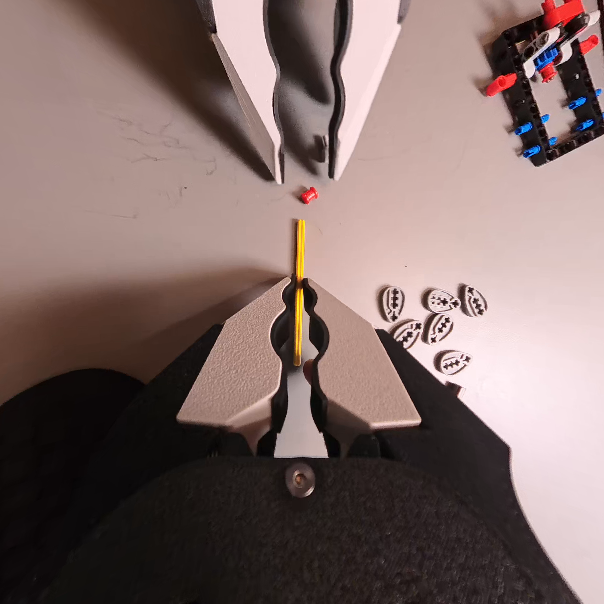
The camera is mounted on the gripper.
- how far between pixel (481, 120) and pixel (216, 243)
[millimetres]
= 195
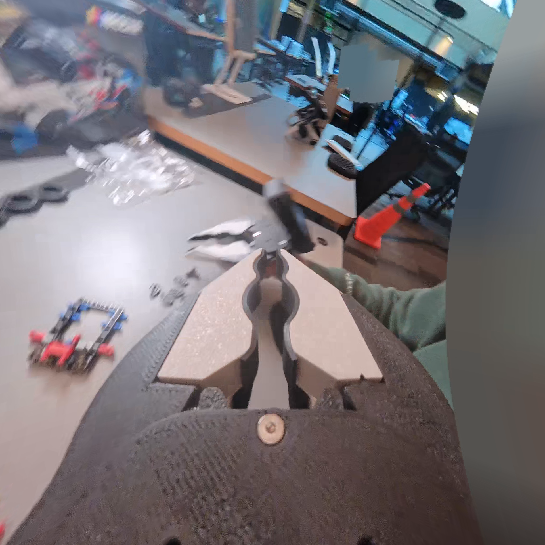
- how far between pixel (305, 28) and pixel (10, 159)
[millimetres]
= 6814
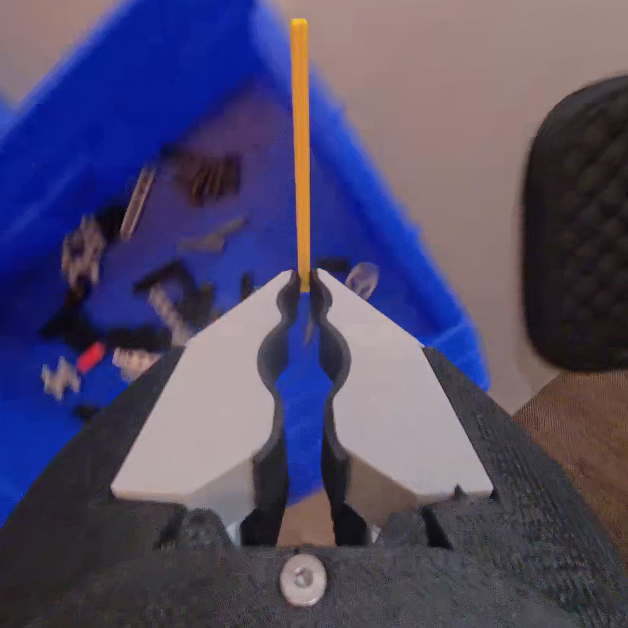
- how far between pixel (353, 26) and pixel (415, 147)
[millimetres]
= 76
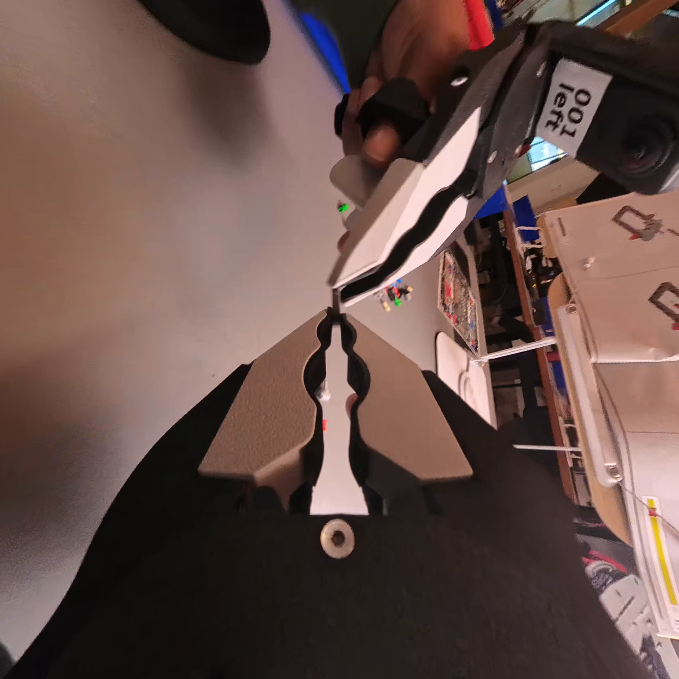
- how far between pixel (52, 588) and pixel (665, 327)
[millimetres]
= 535
